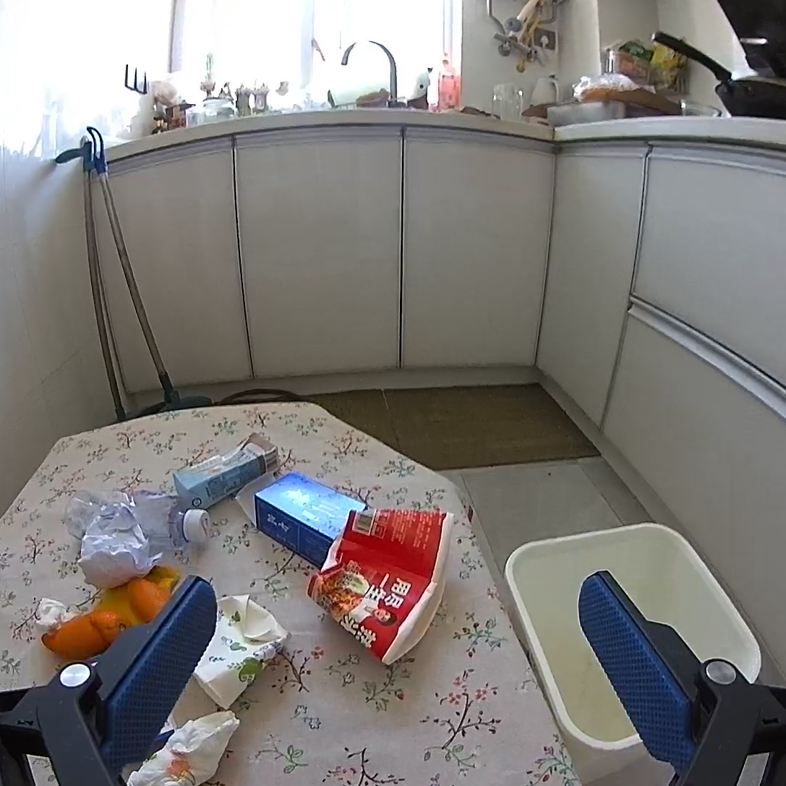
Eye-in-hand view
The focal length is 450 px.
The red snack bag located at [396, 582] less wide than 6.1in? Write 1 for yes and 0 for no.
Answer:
1
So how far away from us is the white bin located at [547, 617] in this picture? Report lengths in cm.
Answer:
Its depth is about 47cm.
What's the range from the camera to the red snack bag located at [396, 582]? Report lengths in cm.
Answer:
35cm from the camera.
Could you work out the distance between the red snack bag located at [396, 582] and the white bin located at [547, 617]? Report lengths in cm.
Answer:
approx 22cm
